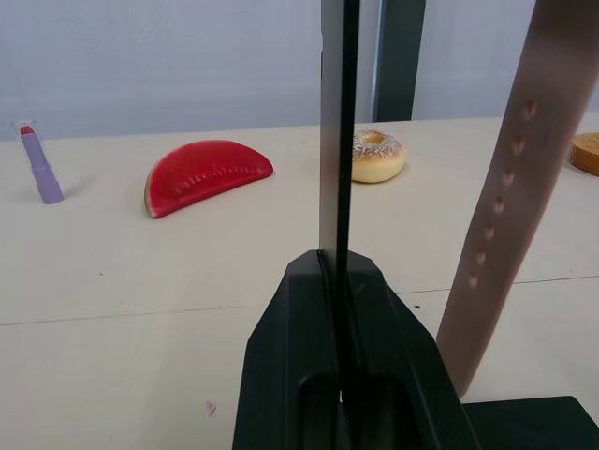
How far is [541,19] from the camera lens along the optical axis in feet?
0.21

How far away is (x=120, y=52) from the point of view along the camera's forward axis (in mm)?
638

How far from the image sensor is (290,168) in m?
0.42

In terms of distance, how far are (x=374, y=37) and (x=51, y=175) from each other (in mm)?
580

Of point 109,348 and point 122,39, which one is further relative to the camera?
point 122,39

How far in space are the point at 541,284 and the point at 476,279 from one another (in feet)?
0.57

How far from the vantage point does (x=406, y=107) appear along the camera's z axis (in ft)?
2.30

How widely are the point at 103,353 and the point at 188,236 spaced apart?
0.12 metres

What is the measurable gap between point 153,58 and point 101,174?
334mm

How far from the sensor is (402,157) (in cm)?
38.7

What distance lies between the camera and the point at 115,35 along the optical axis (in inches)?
24.62

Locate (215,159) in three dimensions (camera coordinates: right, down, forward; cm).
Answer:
(-8.1, -6.5, 37.1)

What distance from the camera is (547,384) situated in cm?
17.2

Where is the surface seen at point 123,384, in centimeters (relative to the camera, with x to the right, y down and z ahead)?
(-8.4, 7.8, 17.7)

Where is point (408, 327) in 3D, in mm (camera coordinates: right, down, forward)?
(20, 19, 66)

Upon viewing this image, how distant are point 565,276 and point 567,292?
0.02 meters

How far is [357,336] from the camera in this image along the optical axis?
0.208ft

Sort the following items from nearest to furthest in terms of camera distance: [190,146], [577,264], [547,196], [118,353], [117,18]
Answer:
[547,196] < [118,353] < [577,264] < [190,146] < [117,18]

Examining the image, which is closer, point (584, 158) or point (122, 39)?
point (584, 158)

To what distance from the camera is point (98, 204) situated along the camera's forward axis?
350mm

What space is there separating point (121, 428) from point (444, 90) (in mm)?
759

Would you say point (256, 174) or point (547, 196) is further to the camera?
point (256, 174)

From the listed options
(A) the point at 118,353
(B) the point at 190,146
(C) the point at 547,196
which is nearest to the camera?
(C) the point at 547,196
